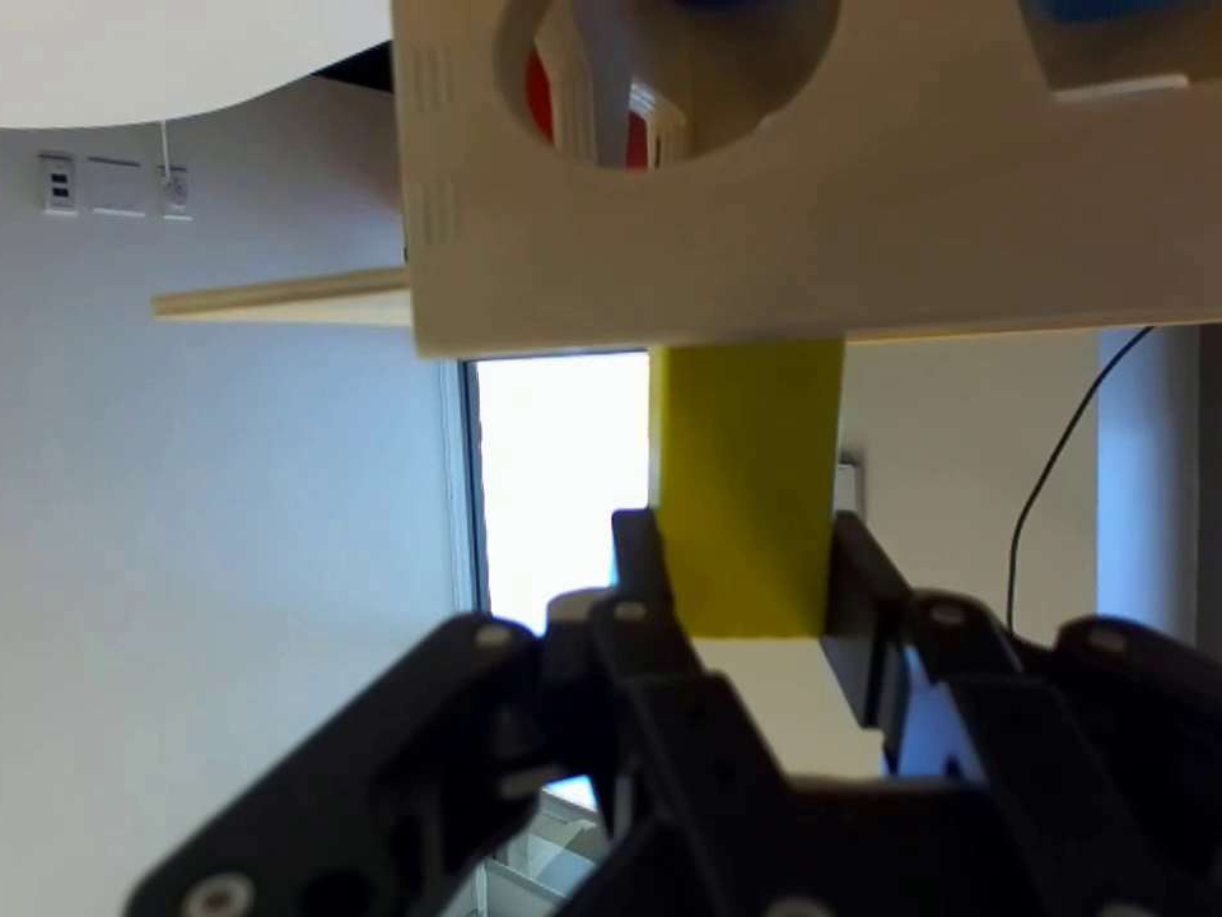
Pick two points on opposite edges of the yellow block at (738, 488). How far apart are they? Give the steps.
Physical span ≈ 2.9 cm
Edge pixels: (651, 488), (831, 488)
Apparent span = 831 - 651 = 180 px
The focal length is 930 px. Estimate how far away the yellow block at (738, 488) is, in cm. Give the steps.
Distance from the camera = focal length · physical span / apparent span = 930 · 2.9 / 180 = 15.0 cm
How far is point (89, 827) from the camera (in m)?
2.106
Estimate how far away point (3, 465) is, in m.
1.928
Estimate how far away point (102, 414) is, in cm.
205.3
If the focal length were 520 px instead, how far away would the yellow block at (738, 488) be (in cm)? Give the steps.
Distance from the camera = focal length · physical span / apparent span = 520 · 2.9 / 180 = 8.4 cm
